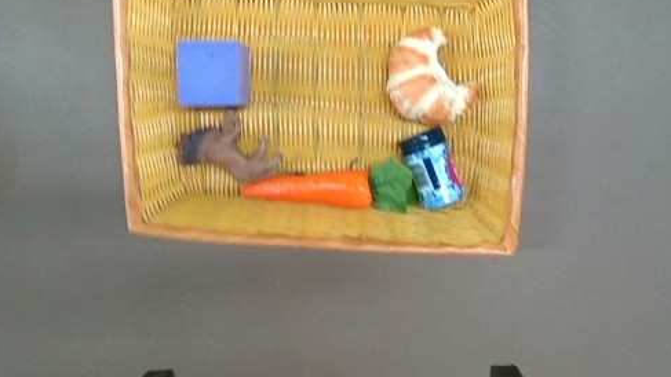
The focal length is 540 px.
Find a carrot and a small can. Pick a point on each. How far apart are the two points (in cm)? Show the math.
Carrot: at (342, 186), depth: about 55.4 cm
Small can: at (427, 152), depth: about 53.6 cm
Difference across the image: about 9.3 cm
Depth difference = 55.4 - 53.6 = 1.8 cm
Straight-line distance = sqrt(difference across the image^2 + depth difference^2) = sqrt(9.3^2 + 1.8^2) = 9.5 cm
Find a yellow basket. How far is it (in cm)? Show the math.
Pixel: (320, 14)
Opposite edges: (118, 91), (527, 105)
Size in pixels = sqrt((527 - 118)^2 + (105 - 91)^2) = 409 px
Actual size: about 39.5 cm
Depth = focal length * actual size / size in pixels = 540 * 39.5 / 409 = 52.2 cm
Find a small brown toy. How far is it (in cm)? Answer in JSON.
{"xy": [210, 145], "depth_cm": 55.7}
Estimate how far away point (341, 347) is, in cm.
61.0
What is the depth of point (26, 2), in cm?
57.5
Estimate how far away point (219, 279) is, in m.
0.605
